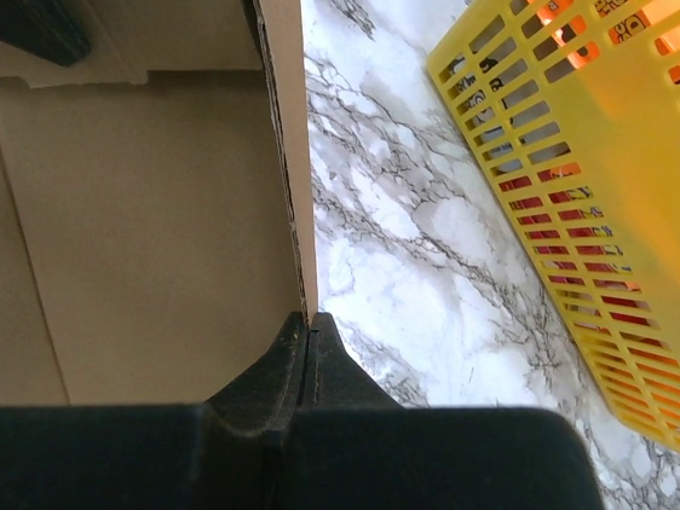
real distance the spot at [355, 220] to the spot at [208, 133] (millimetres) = 230
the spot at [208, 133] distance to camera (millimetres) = 146
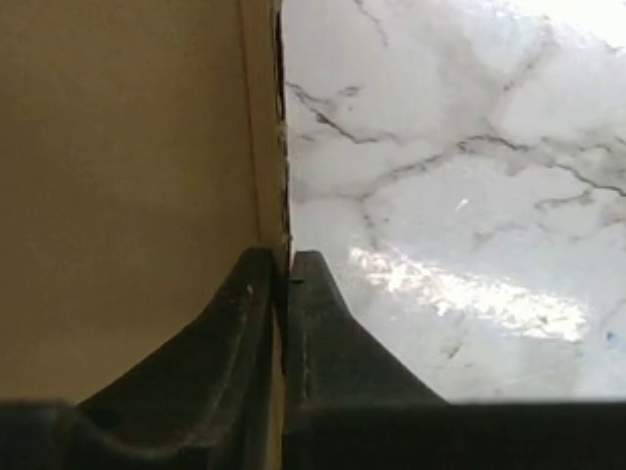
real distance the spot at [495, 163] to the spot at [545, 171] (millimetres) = 14
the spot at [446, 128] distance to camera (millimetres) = 204
